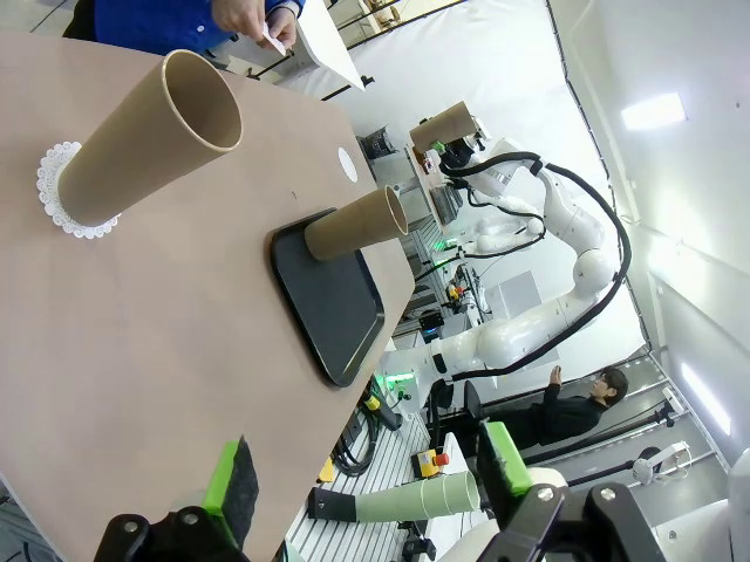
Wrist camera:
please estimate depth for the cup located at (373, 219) 642 mm.
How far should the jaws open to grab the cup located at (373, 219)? 71 mm.
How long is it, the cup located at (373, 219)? 168 mm.
